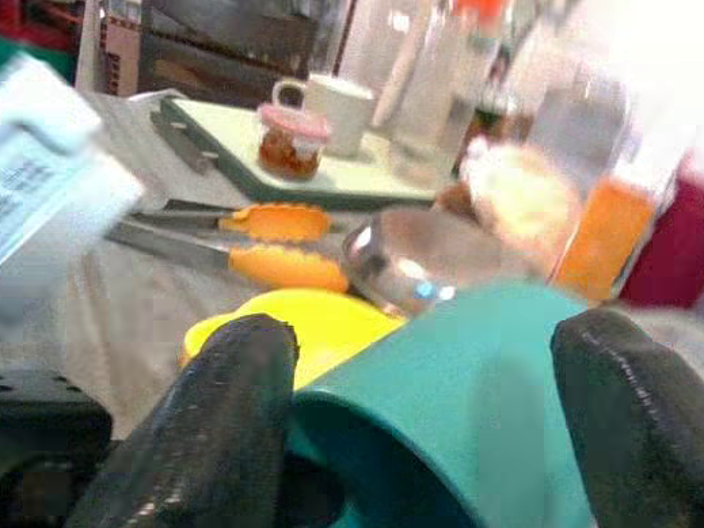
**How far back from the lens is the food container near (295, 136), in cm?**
55.7 centimeters

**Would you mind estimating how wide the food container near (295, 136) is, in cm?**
6.8 centimeters

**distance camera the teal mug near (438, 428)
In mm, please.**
108 millimeters

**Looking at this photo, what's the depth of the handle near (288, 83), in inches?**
27.4 inches

